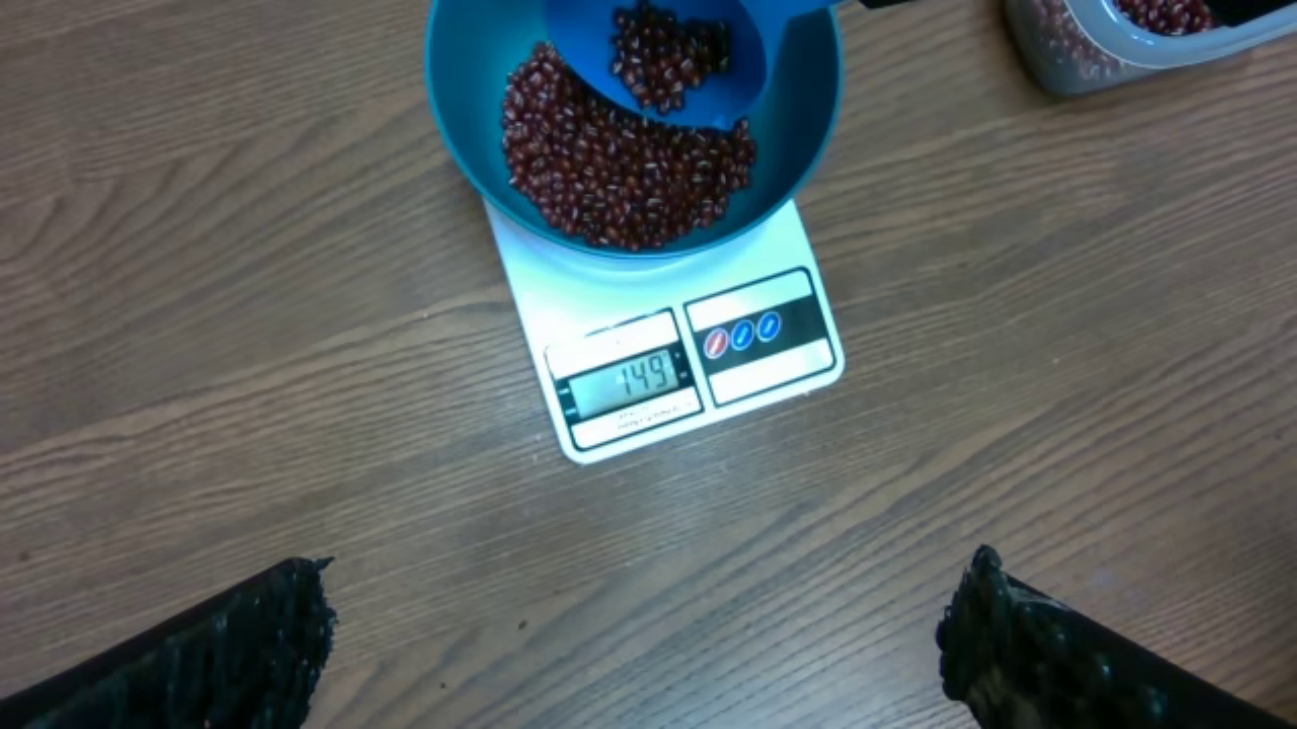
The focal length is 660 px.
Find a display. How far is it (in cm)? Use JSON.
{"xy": [637, 377], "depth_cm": 33.4}
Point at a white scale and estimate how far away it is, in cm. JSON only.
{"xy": [681, 341], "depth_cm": 33.6}
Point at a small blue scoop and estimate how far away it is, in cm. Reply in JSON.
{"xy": [582, 29], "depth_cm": 28.7}
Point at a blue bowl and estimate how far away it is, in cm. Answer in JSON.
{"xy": [483, 31], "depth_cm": 29.2}
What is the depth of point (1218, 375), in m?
0.372
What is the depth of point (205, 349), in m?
0.340
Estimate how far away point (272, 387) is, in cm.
34.0
